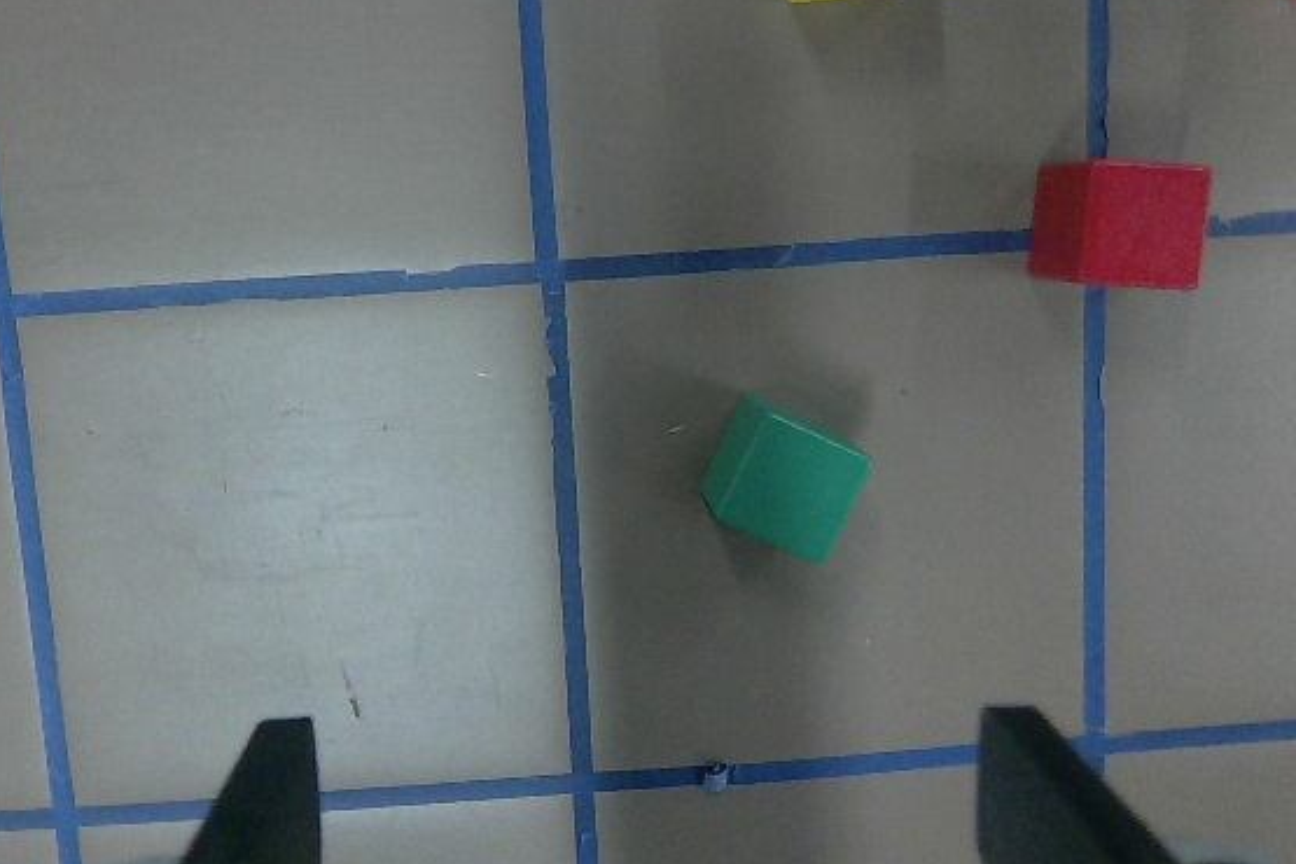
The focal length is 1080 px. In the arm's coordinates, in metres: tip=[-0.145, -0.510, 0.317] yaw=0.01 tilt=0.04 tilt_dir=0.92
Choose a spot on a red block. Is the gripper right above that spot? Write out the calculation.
Red block: pixel (1117, 220)
Going straight down, the gripper lands at: (570, 420)
Offset right in the image ~ 0.214 m
Offset up in the image ~ 0.081 m
Image right, in the arm's axes = (cos(yaw), sin(yaw)) = (cos(0.01), sin(0.01)) = (1.000, 0.010)
Image up, in the arm's axes = (-sin(yaw), cos(yaw)) = (-0.010, 1.000)
Move = offset right * image right + offset up * image up = 0.214 * (1.000, 0.010) + 0.081 * (-0.010, 1.000) = (0.213, 0.083) m
Goal = tip + move = (-0.145, -0.510) + (0.213, 0.083) = (0.068, -0.427) m
Length of the move = sqrt(0.213**2 + 0.083**2) = 0.229 m
Lined up (within 0.02 m)? 0.229 >= 0.02, so no
